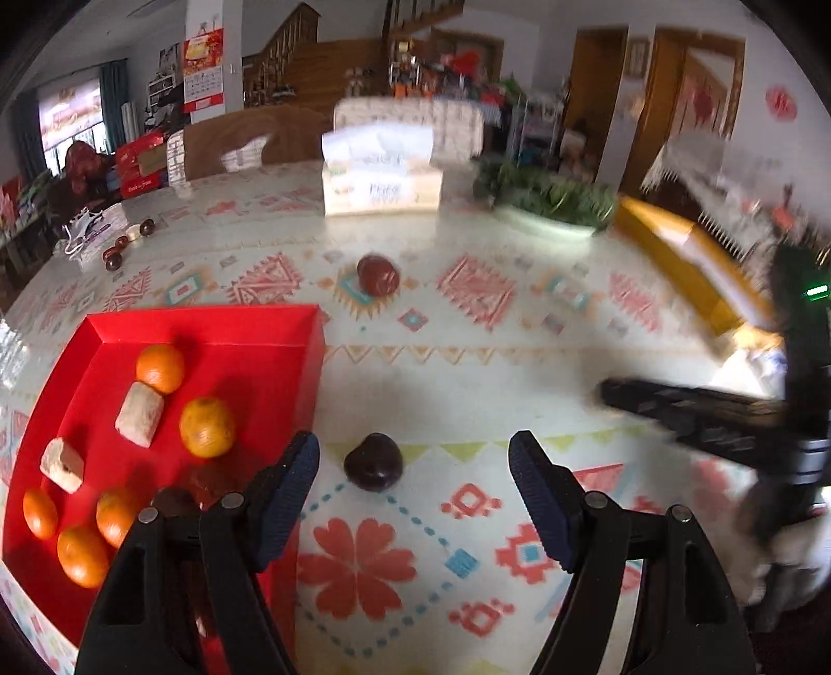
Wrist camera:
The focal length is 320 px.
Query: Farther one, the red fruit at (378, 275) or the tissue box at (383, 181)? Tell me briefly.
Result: The tissue box sits farther back.
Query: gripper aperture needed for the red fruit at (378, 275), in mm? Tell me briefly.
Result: roughly 32 millimetres
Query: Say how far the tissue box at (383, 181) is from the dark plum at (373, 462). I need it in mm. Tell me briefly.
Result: Somewhere around 307 millimetres.
